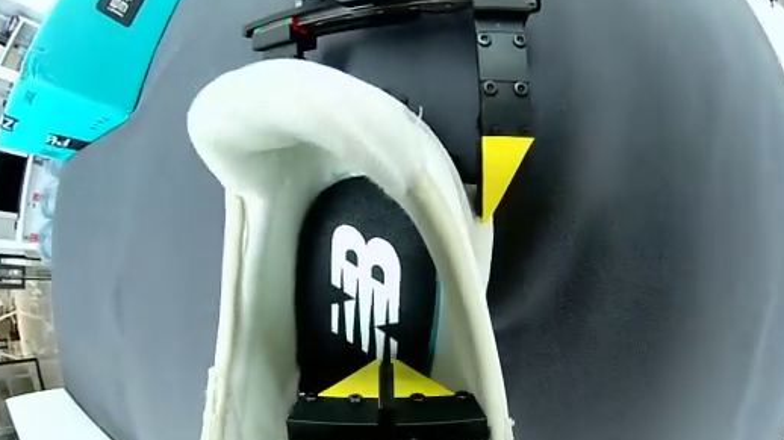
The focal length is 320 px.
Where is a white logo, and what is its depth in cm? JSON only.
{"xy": [376, 294], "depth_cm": 12.2}
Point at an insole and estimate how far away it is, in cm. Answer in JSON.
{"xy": [365, 266], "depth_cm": 12.3}
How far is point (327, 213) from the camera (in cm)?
12.1
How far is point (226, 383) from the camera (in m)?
0.081
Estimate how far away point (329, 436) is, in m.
0.070
